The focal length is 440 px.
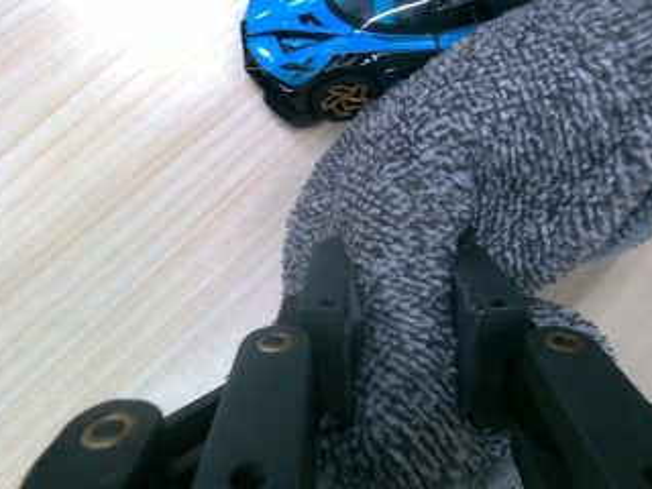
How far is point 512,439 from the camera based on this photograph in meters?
0.070

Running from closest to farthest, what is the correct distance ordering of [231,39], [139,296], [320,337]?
[320,337] < [139,296] < [231,39]

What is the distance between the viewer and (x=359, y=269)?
8.1 cm

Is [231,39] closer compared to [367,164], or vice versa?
[367,164]

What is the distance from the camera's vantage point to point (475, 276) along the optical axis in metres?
0.074

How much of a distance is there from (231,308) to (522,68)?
102 mm

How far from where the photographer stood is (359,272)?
0.081 m

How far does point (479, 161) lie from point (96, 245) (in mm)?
126

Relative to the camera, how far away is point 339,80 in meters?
0.137

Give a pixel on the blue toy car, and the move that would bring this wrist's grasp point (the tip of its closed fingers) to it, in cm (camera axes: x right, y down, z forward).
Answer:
(349, 45), offset (-0.9, -6.9, 2.4)

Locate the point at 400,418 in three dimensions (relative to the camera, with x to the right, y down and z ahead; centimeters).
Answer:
(1.2, 2.8, 7.1)

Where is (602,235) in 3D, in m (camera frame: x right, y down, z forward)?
(0.051, -0.002, 0.078)

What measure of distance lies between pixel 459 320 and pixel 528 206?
0.088 ft

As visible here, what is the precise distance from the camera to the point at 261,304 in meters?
0.137

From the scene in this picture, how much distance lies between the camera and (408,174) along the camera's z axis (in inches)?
3.22

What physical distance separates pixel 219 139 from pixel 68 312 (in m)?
0.074

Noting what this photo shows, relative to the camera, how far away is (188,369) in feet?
0.436

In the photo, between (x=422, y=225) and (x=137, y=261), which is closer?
(x=422, y=225)
